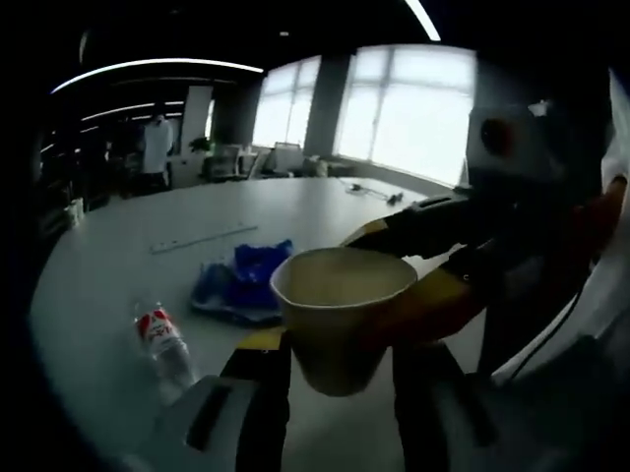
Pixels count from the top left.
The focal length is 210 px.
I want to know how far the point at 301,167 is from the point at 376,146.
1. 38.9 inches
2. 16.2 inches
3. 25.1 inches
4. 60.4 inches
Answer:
1
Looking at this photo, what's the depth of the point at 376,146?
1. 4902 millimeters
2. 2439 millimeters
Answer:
2
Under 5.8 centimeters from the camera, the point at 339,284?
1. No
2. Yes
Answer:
1
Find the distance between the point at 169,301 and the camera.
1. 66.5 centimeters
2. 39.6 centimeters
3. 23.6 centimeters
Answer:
3
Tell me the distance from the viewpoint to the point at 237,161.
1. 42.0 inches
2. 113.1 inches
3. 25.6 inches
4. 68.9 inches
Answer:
2
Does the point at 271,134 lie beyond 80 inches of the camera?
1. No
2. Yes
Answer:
2
